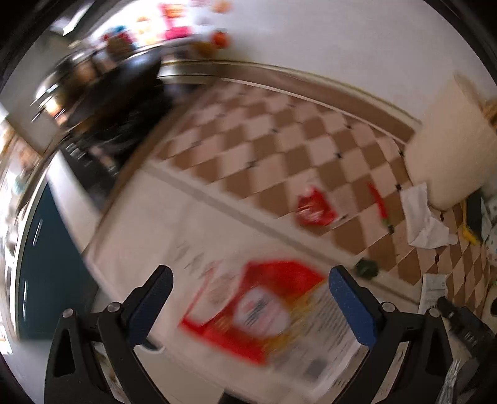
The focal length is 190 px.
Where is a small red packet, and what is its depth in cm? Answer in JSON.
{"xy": [314, 207], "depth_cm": 26.4}
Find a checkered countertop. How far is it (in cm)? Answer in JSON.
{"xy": [280, 149], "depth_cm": 31.7}
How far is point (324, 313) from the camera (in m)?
0.205
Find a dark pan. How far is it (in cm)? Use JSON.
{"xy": [118, 90], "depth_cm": 26.0}
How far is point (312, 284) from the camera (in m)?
0.222
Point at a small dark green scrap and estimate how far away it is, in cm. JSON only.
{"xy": [367, 268], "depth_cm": 21.1}
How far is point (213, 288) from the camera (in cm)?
24.7
